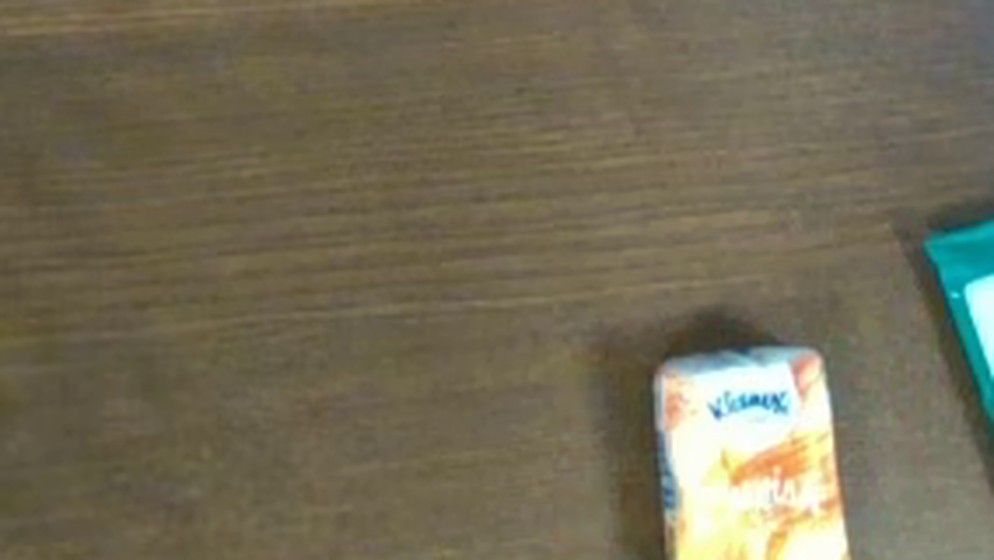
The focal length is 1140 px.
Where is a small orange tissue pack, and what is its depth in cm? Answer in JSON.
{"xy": [743, 404], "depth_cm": 34.8}
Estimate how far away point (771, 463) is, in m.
0.346
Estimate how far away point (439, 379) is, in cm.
36.4
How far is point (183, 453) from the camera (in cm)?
35.1
